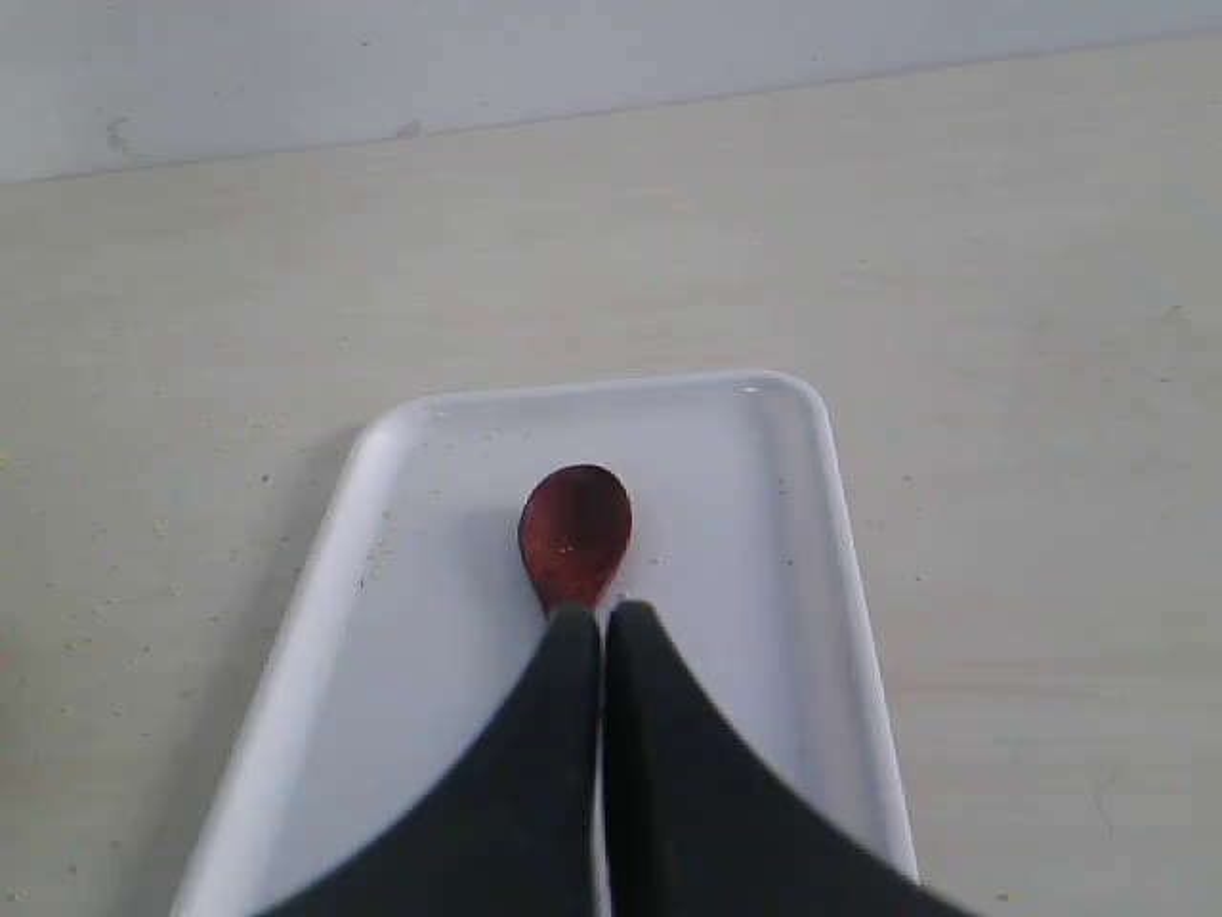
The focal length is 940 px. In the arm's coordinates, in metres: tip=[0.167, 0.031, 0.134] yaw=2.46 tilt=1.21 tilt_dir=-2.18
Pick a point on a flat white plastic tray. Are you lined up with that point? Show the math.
Flat white plastic tray: pixel (764, 575)
Where the gripper would land if lowered vertically: below the image
Error right in the image ≈ 0.028 m
Error up in the image ≈ 0.139 m
Image right, in the arm's axes = (cos(yaw), sin(yaw)) = (cos(2.46), sin(2.46)) = (-0.777, 0.630)
Image up, in the arm's axes = (-sin(yaw), cos(yaw)) = (-0.630, -0.777)
Move = error right * image right + error up * image up = 0.028 * (-0.777, 0.630) + 0.139 * (-0.630, -0.777) = (-0.109, -0.090) m
Goal = tip + move = (0.167, 0.031) + (-0.109, -0.090) = (0.058, -0.059) m
Length of the move = sqrt((-0.109)^2 + (-0.090)^2) = 0.141 m
Lined up (within 0.02 m)? 0.141 >= 0.02, so no
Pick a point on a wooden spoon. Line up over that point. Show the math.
Wooden spoon: pixel (575, 533)
Where the gripper would land if lowered vertically: below the image
Error right in the image ≈ -0.036 m
Error up in the image ≈ 0.154 m
Image right, in the arm's axes = (cos(yaw), sin(yaw)) = (cos(2.46), sin(2.46)) = (-0.777, 0.630)
Image up, in the arm's axes = (-sin(yaw), cos(yaw)) = (-0.630, -0.777)
Move = error right * image right + error up * image up = -0.036 * (-0.777, 0.630) + 0.154 * (-0.630, -0.777) = (-0.069, -0.142) m
Goal = tip + move = (0.167, 0.031) + (-0.069, -0.142) = (0.098, -0.111) m
Length of the move = sqrt((-0.069)^2 + (-0.142)^2) = 0.158 m
Already lined up (within 0.02 m)? 0.158 >= 0.02, so no
